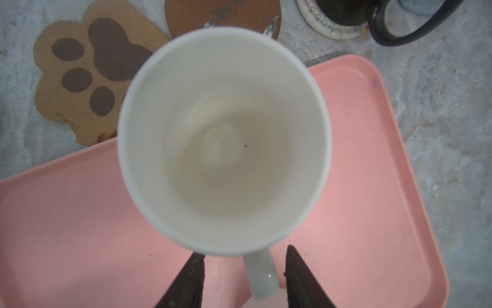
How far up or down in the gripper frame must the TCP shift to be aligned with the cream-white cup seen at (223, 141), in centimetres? Up: 2.9 cm
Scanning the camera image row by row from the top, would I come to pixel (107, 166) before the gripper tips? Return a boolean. True
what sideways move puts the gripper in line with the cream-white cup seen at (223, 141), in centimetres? Left: 1.7 cm
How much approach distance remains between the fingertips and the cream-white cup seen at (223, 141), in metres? 0.082 m
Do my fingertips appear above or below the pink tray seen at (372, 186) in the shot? Below
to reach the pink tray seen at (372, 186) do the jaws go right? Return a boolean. True
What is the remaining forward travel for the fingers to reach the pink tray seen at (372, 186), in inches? 3.2 in
